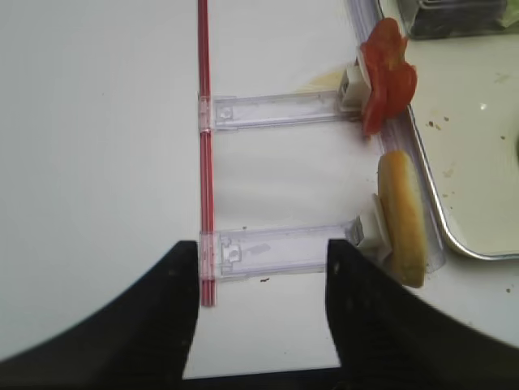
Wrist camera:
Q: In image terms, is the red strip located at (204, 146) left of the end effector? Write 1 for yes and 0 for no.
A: 1
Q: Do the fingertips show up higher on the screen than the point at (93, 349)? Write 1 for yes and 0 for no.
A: 1
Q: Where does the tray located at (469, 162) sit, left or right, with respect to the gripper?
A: right
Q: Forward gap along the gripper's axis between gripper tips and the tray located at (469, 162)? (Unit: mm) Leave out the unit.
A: 228
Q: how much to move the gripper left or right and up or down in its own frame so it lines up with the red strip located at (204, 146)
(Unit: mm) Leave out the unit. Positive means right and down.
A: [-50, 38]
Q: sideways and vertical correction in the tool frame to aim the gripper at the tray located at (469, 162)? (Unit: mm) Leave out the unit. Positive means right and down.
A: [186, 48]
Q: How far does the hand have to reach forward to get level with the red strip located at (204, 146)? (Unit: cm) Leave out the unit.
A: 25.0
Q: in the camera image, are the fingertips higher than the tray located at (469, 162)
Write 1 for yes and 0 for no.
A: 0
